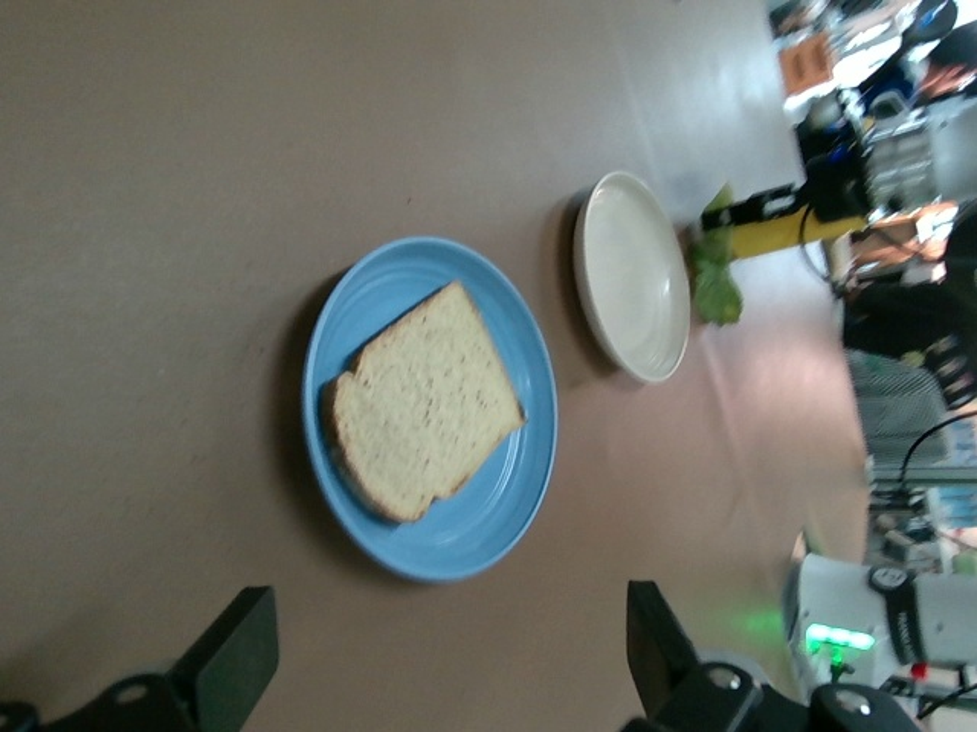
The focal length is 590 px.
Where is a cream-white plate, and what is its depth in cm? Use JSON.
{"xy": [629, 263], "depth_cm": 57.6}
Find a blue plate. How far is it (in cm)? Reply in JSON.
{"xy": [469, 529], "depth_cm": 35.8}
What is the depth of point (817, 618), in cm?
82.6
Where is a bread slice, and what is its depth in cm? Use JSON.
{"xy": [422, 407], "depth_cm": 33.2}
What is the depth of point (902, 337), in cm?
174.3
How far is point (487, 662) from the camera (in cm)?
37.5
